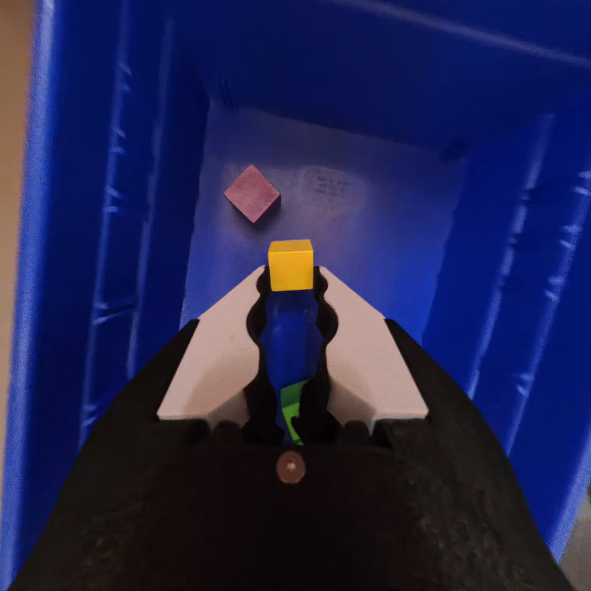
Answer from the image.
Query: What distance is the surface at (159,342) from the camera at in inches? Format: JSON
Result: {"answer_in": 6.2}
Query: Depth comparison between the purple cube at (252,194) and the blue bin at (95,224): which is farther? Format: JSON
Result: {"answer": "purple cube"}
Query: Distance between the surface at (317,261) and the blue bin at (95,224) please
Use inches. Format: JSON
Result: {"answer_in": 5.0}
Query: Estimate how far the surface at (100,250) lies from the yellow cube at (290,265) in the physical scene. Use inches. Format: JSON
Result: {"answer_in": 3.3}
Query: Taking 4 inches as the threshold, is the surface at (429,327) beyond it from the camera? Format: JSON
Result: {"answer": true}
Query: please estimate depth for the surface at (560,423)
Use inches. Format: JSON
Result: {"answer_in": 4.1}
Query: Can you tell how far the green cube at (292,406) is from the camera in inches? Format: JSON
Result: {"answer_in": 6.8}
